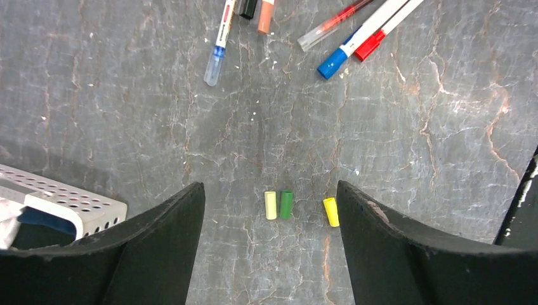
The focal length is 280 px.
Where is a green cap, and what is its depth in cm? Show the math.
Position in the image: (287, 204)
Edges: (285, 219), (287, 191)
Size in the image = √((287 - 285)² + (219 - 191)²) = 28 px
Actual size ≈ 3.2 cm
Depth = focal length · actual size / size in the image = 280 · 3.2 / 28 = 32.0 cm
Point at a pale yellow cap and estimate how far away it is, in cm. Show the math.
Position in the image: (271, 205)
Edges: (270, 191), (271, 219)
Size in the image = √((271 - 270)² + (219 - 191)²) = 28 px
Actual size ≈ 3.2 cm
Depth = focal length · actual size / size in the image = 280 · 3.2 / 28 = 32.0 cm
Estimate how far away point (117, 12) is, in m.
0.322
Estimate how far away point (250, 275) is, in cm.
32.8
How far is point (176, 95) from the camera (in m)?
0.321
